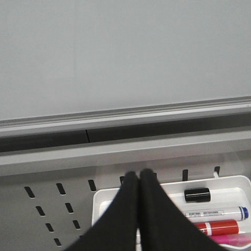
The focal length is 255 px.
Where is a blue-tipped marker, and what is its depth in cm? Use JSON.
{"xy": [217, 212], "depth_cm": 30.8}
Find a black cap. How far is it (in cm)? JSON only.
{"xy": [197, 195], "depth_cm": 33.0}
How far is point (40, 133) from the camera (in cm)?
26.2
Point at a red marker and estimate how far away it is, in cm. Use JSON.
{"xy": [221, 228], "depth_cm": 29.1}
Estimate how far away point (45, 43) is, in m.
0.21
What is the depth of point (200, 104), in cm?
25.7
